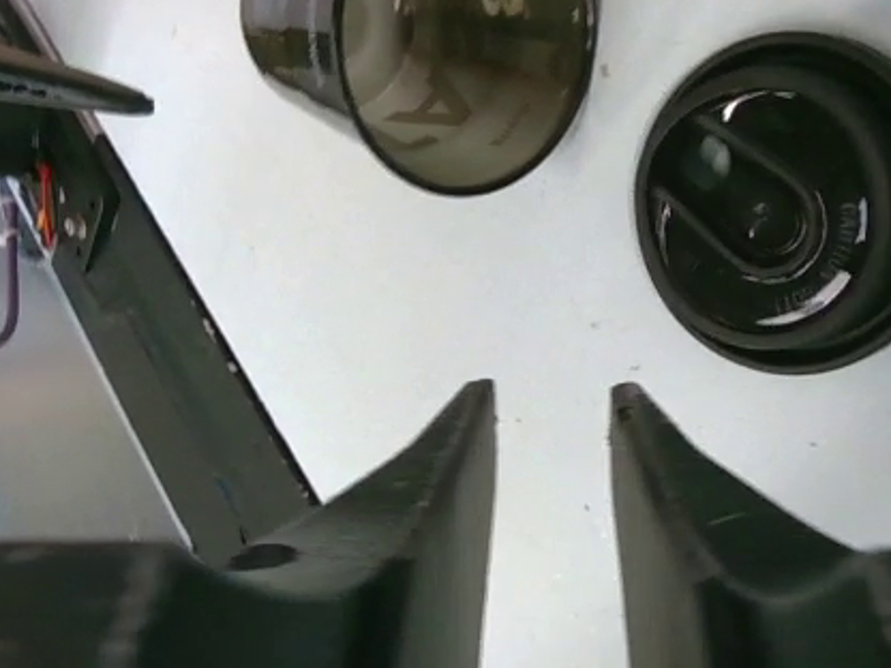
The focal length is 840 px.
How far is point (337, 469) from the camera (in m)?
0.380
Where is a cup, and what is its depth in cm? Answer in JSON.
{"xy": [423, 9], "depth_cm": 27.4}
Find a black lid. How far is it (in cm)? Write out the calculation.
Location: (797, 189)
Opposite edges: (799, 33), (799, 371)
Apparent span = 371 − 33 = 338 px
Actual span ≈ 8.7 cm
Distance = focal length × actual span ÷ apparent span = 840 × 8.7 ÷ 338 = 21.6 cm
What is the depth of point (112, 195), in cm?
47.4
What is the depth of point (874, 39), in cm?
20.5
